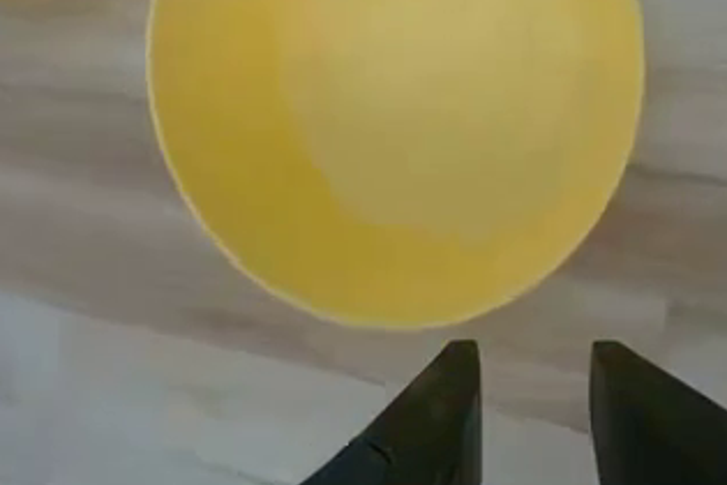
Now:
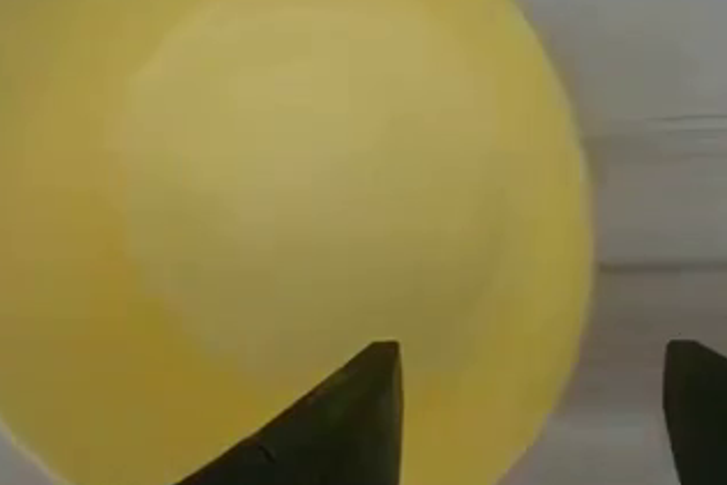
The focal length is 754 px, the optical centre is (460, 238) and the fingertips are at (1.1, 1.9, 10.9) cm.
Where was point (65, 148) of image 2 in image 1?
[265, 5]
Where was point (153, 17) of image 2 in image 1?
out of view
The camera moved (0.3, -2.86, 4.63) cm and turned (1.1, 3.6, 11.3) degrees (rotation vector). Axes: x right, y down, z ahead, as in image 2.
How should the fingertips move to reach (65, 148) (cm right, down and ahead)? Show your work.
In image 1: (265, 5)
Lens distortion: small
With the camera's turn undone = (265, 5) rotated by (-1.1, -3.6, -11.3) degrees = (174, 64)
Shift in x = 174 - 65 = 109 px
Pixels from centre = 174 - 460 = -286 px
Depth = (focal length * move right - pixels from centre * move ahead) / shift = (754 * 0.3 - (-286) * 4.63) / 109 = (226.2 - (-1324.18)) / 109 = 1550.38 / 109 = 14.2 cm
Right of the camera = (x - centre x) * depth / focal length = (65 - 460) * 14.2 / 754 = -7.4 cm
Down from the camera = (y - centre y) * depth / focal length = (148 - 238) * 14.2 / 754 = -1.7 cm
From the fingertips = (right, down, depth) - fingertips = (-7.4, -1.7, 14.2) - (1.1, 1.9, 10.9) = (-8.5, -3.6, 3.3) cm
Is that point where the fingertips would close? no
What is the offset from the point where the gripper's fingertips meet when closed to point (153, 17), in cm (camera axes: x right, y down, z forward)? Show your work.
In image 1: out of view, so can't triangulate
Depth by eye ~ 14.5 cm
Right of the camera = (x - centre x) * depth / focal length = (153 - 460) * 14.5 / 754 = -5.9 cm
Down from the camera = (y - centre y) * depth / focal length = (17 - 238) * 14.5 / 754 = -4.2 cm
From the fingertips = (right, down, depth) - fingertips = (-5.9, -4.2, 14.5) - (1.1, 1.9, 10.9) = (-7.0, -6.1, 3.6) cm
Is that point where the fingertips would close? no
